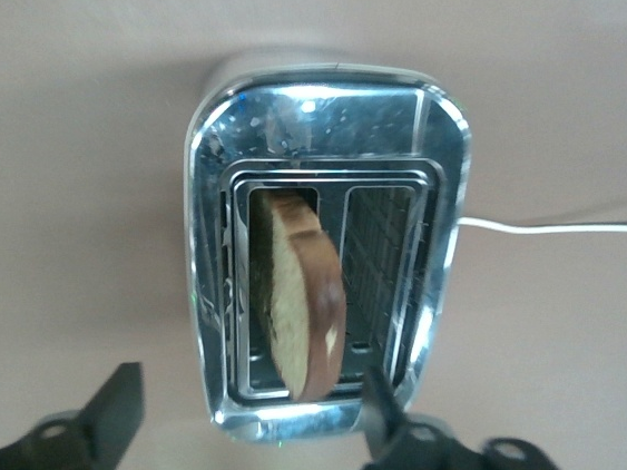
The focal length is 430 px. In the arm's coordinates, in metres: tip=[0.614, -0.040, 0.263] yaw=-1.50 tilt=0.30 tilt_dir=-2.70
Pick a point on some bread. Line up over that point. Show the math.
Bread: pixel (297, 290)
Where the gripper would land: (246, 271)
Error right in the image ~ 0.025 m
Error up in the image ~ 0.007 m (measured parallel to the ground, though from here the point appears below the landing spot)
Image right, in the arm's axes = (cos(yaw), sin(yaw)) = (cos(-1.50), sin(-1.50)) = (0.071, -0.997)
Image up, in the arm's axes = (-sin(yaw), cos(yaw)) = (0.997, 0.071)
Move = error right * image right + error up * image up = 0.025 * (0.071, -0.997) + 0.007 * (0.997, 0.071) = (0.009, -0.024) m
Goal = tip + move = (0.614, -0.040) + (0.009, -0.024) = (0.623, -0.064) m
Length of the move = sqrt(0.009**2 + (-0.024)**2) = 0.026 m
Lined up to begin with (within 0.02 m)? 0.026 >= 0.02, so no
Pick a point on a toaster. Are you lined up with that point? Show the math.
Toaster: pixel (321, 110)
Where the gripper would land: (246, 271)
Error right in the image ~ 0.040 m
Error up in the image ~ 0.088 m
Image right, in the arm's axes = (cos(yaw), sin(yaw)) = (cos(-1.50), sin(-1.50)) = (0.071, -0.997)
Image up, in the arm's axes = (-sin(yaw), cos(yaw)) = (0.997, 0.071)
Move = error right * image right + error up * image up = 0.040 * (0.071, -0.997) + 0.088 * (0.997, 0.071) = (0.091, -0.034) m
Goal = tip + move = (0.614, -0.040) + (0.091, -0.034) = (0.705, -0.074) m
Length of the move = sqrt(0.091**2 + (-0.034)**2) = 0.097 m
Lined up (within 0.02 m)? 0.097 >= 0.02, so no
